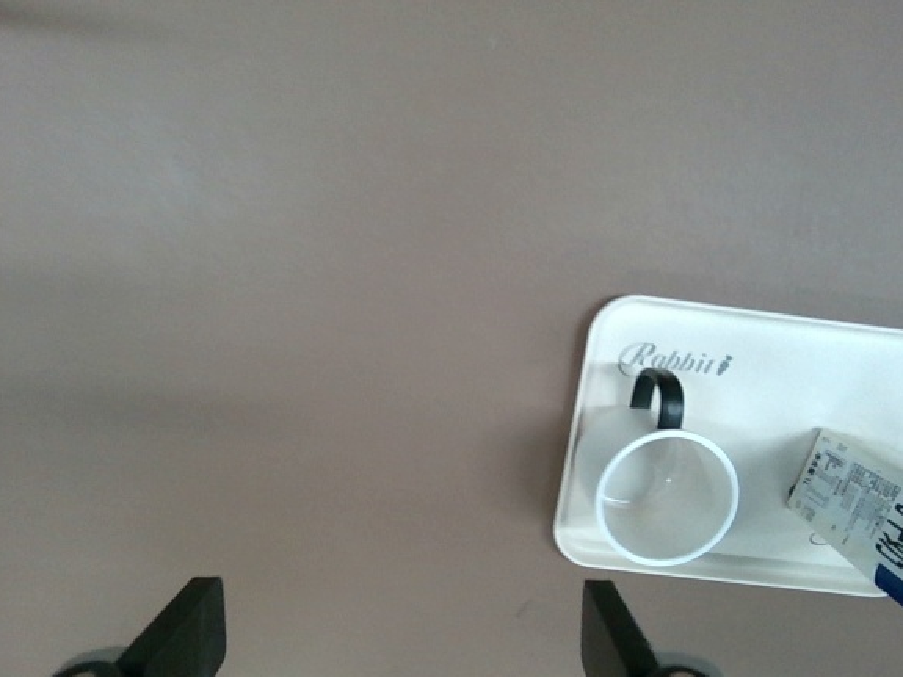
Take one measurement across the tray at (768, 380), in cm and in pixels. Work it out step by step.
True size ~ 22.1 cm
Edges: (733, 581), (769, 314)
Apparent size = sqrt((769 - 733)**2 + (581 - 314)**2) = 269 px
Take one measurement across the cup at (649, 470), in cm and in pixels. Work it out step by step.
True size ~ 11.7 cm
Edges: (610, 410), (703, 554)
Apparent size = sqrt((703 - 610)**2 + (554 - 410)**2) = 171 px
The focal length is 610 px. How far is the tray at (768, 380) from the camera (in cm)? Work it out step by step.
Depth = focal length * true size / apparent size = 610 * 22.1 / 269 = 50.1 cm
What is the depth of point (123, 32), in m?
0.416
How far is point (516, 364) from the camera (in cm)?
46.9
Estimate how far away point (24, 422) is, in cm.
47.4
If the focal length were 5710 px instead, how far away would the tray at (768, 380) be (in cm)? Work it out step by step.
Depth = focal length * true size / apparent size = 5710 * 22.1 / 269 = 469.1 cm
